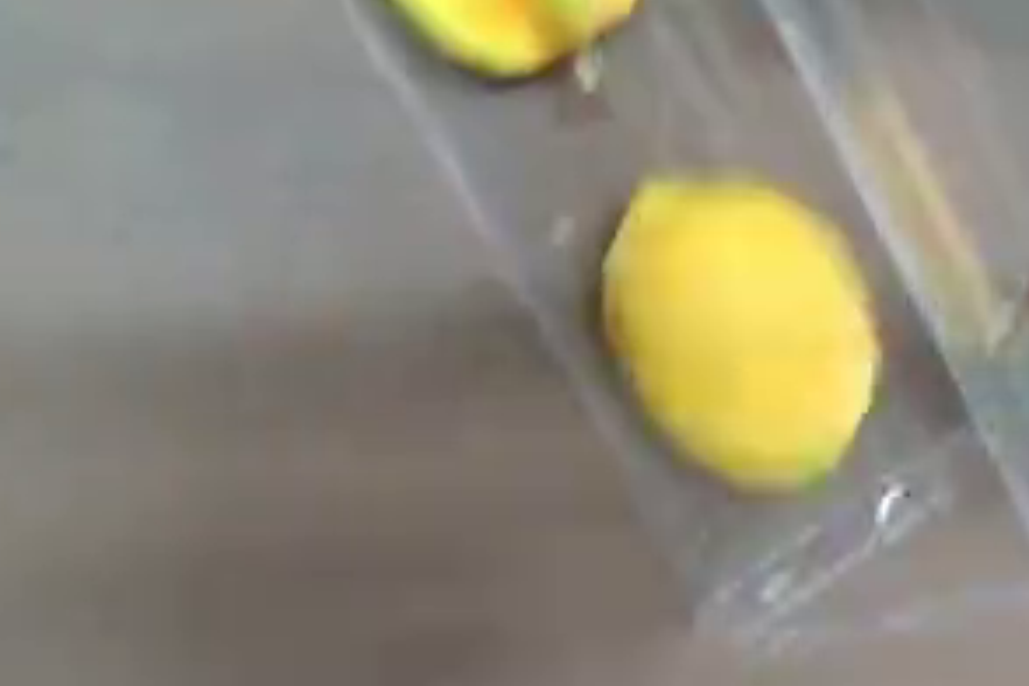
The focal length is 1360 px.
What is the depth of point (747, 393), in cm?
33.7
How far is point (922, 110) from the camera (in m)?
0.390
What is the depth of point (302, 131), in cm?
34.8
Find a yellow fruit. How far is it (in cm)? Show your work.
Location: (740, 330)
Opposite edges: (740, 180), (740, 484)
Size in pixels = 484 - 180 = 304 px
Physical size ≈ 7.8 cm
Depth = focal length * physical size / size in pixels = 1360 * 7.8 / 304 = 34.9 cm
